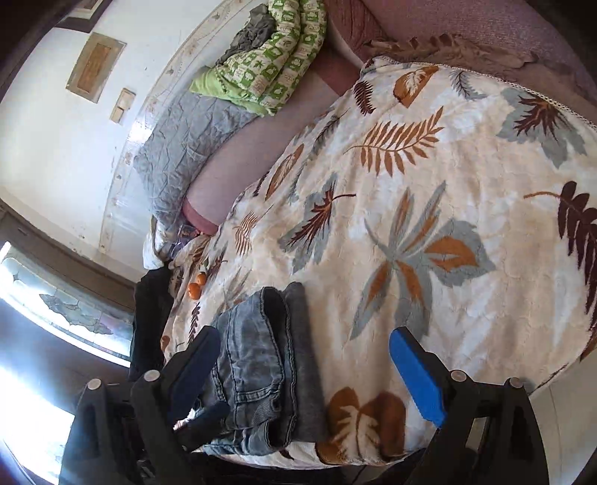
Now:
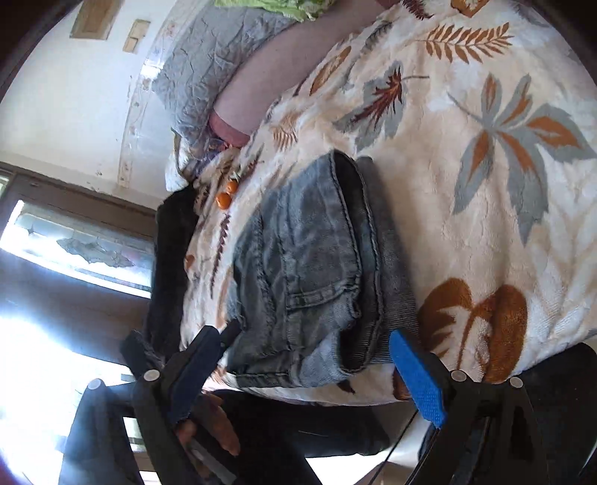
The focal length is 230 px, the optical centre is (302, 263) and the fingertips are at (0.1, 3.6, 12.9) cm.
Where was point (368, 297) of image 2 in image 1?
[287, 398]
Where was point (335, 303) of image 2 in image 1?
[266, 401]
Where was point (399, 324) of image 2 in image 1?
[307, 419]
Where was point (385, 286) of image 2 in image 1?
[298, 392]
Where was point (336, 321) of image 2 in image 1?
[265, 413]
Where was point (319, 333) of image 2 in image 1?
[256, 420]
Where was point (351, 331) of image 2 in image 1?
[275, 421]
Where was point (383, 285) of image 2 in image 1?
[296, 392]
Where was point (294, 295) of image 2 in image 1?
[240, 392]
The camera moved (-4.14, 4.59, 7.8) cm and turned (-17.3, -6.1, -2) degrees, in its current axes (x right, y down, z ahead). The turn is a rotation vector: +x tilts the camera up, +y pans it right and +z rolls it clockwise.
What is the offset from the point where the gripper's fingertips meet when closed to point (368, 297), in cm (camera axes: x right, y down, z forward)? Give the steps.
Match in image 1: (287, 398)
Lens distortion: too large to triangulate
Depth by eye ≈ 15.4 cm
Right of the camera ≈ 4.6 cm
Down from the camera ≈ 2.4 cm
From the fingertips = (right, down, depth) - fingertips = (4.6, 2.4, 15.4) - (0.1, 3.6, 12.9) = (4.5, -1.2, 2.5) cm
If I closed now, would that point be between the fingertips? no
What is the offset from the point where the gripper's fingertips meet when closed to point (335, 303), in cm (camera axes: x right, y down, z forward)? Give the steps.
Match in image 1: (266, 401)
Lens distortion: too large to triangulate
Depth by eye ≈ 16.3 cm
Right of the camera = (x - centre x) * depth / focal length = (335 - 302) * 16.3 / 230 = 2.3 cm
Down from the camera = (y - centre y) * depth / focal length = (303 - 263) * 16.3 / 230 = 2.8 cm
From the fingertips = (right, down, depth) - fingertips = (2.3, 2.8, 16.3) - (0.1, 3.6, 12.9) = (2.2, -0.8, 3.4) cm
If I closed now, would that point be between the fingertips? no
